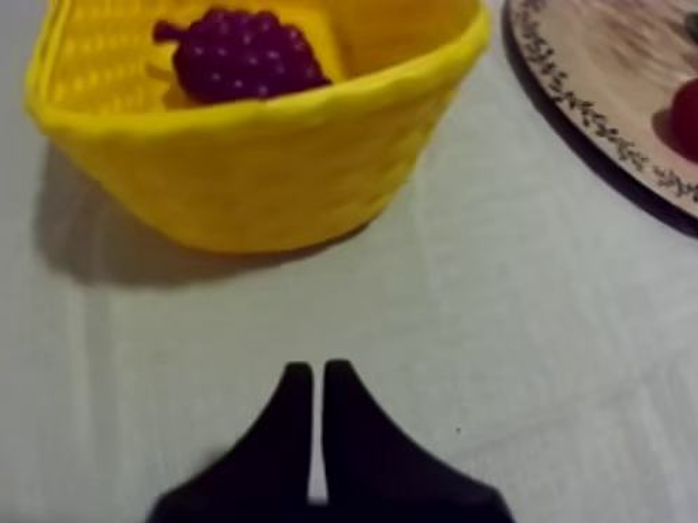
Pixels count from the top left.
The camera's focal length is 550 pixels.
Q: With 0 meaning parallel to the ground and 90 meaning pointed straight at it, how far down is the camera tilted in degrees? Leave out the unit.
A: 62
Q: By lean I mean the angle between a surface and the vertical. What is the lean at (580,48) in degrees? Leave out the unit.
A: 80
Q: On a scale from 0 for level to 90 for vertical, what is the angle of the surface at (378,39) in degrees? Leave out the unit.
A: 68
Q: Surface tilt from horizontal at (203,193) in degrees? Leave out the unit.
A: 83
